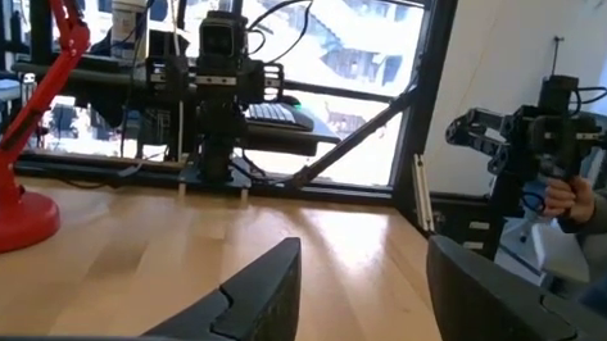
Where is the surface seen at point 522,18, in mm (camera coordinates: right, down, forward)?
(1638, -1134, 3051)

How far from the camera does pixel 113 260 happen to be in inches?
18.77

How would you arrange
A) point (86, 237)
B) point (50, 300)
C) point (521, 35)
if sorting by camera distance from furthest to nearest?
point (521, 35), point (86, 237), point (50, 300)

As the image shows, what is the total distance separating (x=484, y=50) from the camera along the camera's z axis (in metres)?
3.11

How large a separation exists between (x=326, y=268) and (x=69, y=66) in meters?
0.45

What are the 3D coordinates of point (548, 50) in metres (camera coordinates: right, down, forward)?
(1.855, -0.908, 3.080)

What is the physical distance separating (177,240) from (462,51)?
10.074ft

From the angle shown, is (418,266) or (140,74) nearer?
(418,266)

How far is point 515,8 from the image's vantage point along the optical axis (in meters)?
3.04

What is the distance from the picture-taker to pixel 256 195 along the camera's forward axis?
763mm

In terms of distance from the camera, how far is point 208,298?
7.2cm

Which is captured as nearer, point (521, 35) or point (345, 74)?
point (521, 35)

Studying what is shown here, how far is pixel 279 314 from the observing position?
0.08m

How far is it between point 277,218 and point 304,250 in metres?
0.12

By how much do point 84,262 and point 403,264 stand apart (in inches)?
15.78

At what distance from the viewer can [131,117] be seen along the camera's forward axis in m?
1.02

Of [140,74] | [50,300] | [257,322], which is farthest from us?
[140,74]

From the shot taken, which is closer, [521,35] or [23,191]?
[23,191]

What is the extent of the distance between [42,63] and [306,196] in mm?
742

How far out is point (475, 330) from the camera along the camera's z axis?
2.99 inches

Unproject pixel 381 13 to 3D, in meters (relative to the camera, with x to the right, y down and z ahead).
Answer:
(0.665, -1.329, 3.521)

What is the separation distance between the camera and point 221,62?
576 millimetres

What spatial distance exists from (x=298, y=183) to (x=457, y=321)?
70.6 cm
